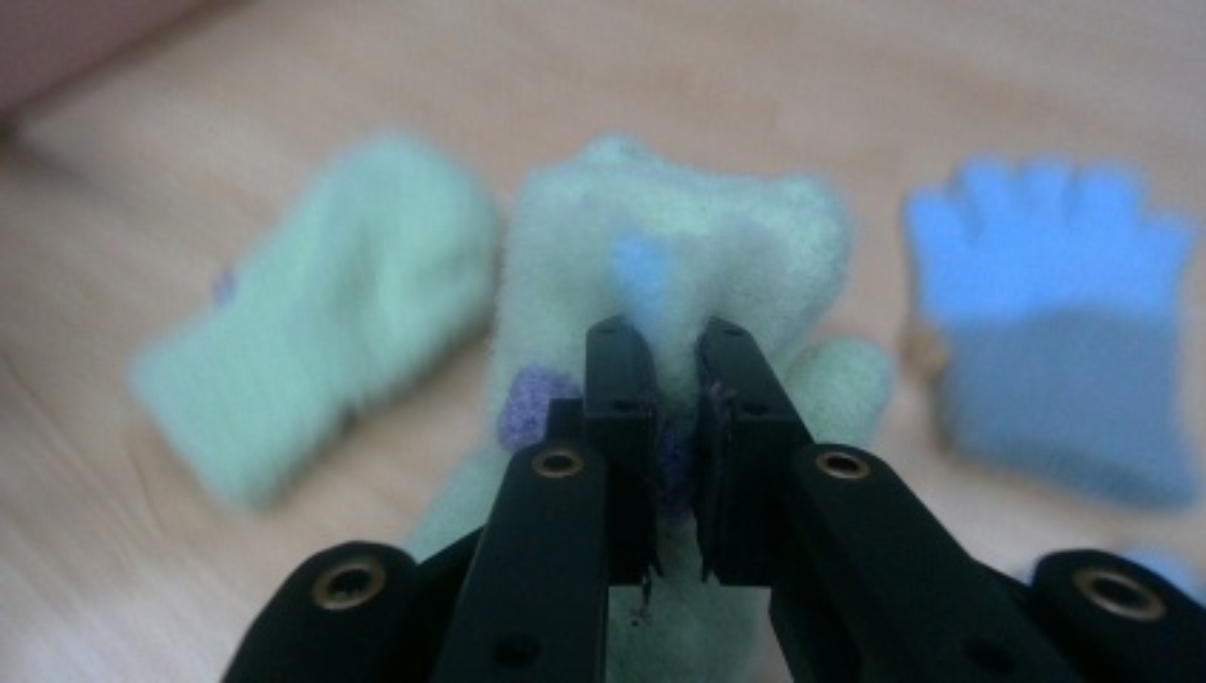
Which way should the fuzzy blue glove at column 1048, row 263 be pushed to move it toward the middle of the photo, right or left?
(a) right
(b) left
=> b
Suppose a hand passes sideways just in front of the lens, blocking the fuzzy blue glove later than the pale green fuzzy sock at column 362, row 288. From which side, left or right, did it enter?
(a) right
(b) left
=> b
